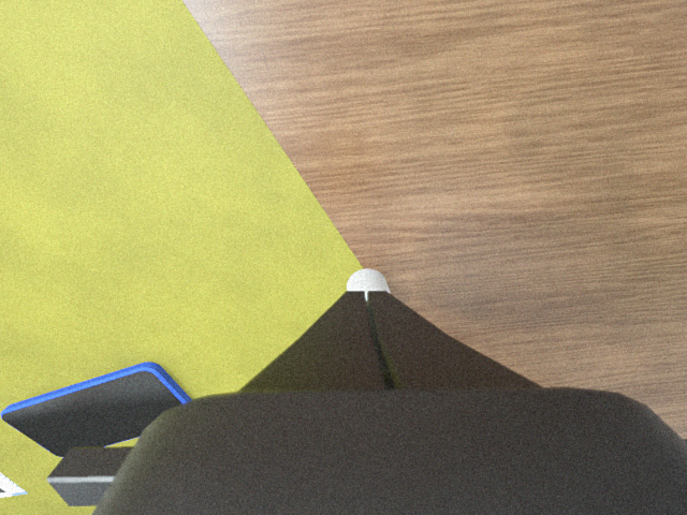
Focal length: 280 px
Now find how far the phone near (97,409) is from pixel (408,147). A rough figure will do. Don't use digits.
Three hundred seven millimetres.

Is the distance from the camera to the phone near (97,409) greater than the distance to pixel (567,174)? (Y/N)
Y.

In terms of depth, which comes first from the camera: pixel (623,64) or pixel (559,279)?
Pixel (623,64).

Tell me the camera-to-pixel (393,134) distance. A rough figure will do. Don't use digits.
One hundred fifty-three millimetres.

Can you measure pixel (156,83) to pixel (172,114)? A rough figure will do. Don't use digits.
Fourteen millimetres.

